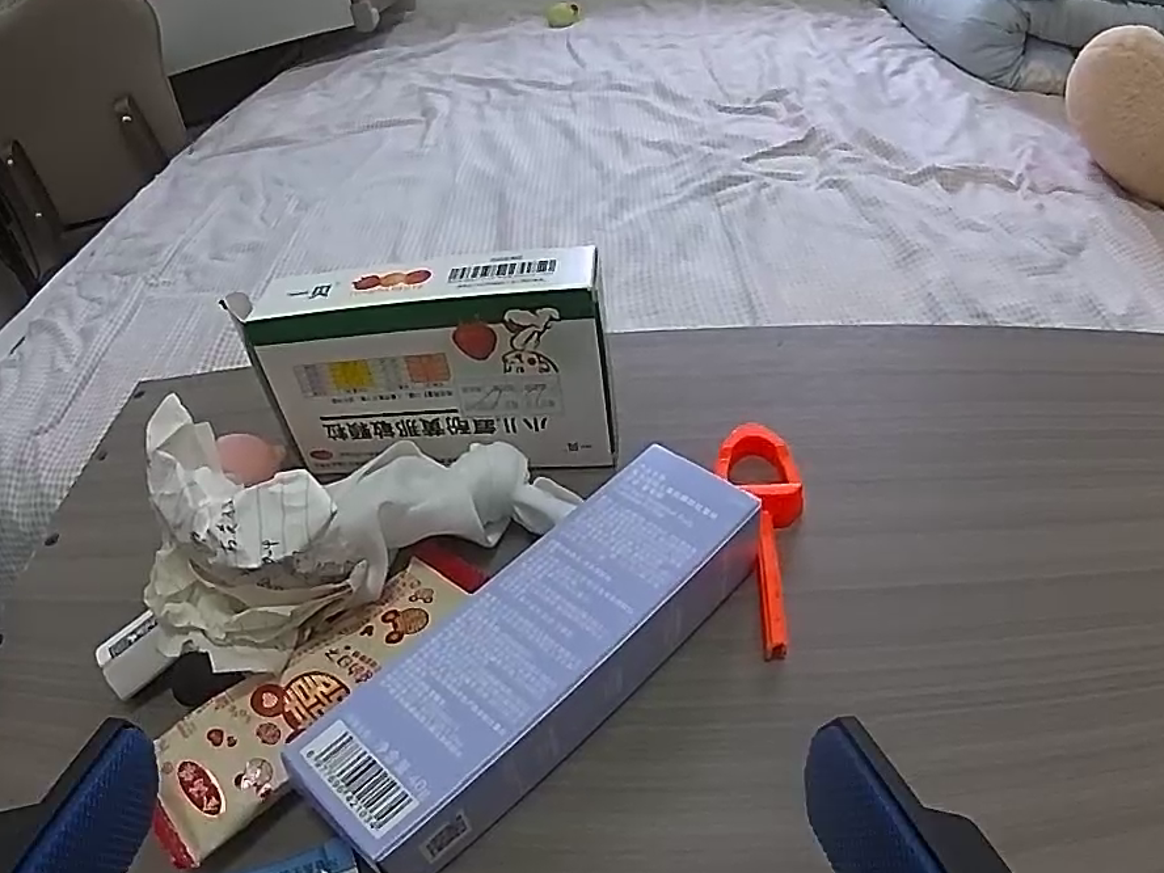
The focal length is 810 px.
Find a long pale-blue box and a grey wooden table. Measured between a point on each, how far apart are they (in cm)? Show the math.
Long pale-blue box: pixel (531, 666), depth ~ 21.0 cm
Grey wooden table: pixel (1068, 679), depth ~ 19.9 cm
Offset in the image plane ~ 17.0 cm
Depth offset = 21.0 - 19.9 = 1.1 cm
Distance = sqrt(offset in the image plane**2 + depth offset**2) = sqrt(17.0**2 + 1.1**2) = 17.0 cm
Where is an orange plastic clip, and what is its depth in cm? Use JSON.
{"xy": [779, 509], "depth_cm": 26.3}
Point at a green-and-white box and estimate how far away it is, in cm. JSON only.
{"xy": [439, 365], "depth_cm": 27.8}
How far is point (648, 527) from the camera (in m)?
0.234
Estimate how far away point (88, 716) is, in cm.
26.4
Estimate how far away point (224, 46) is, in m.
1.262
